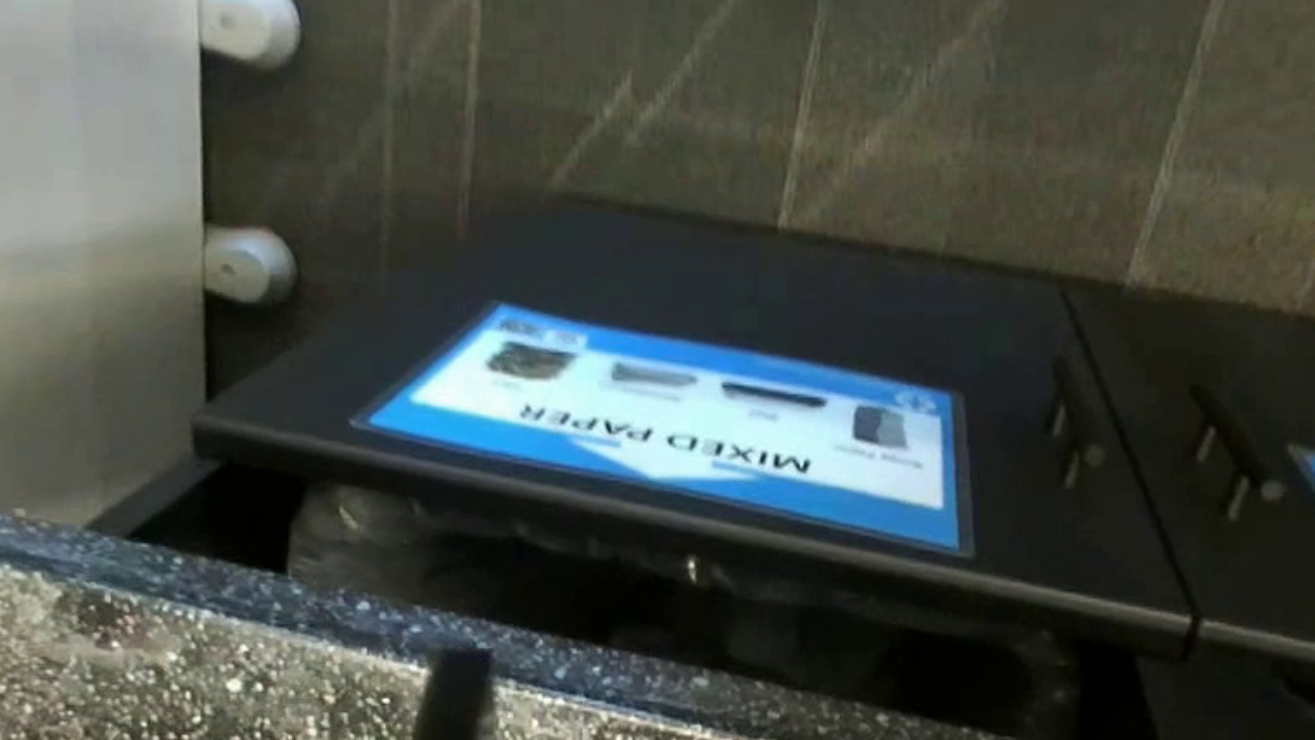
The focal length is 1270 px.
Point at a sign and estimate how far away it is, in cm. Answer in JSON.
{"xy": [773, 434], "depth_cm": 65.3}
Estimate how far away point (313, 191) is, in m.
1.24
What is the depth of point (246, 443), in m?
0.59
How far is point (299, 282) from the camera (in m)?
1.29
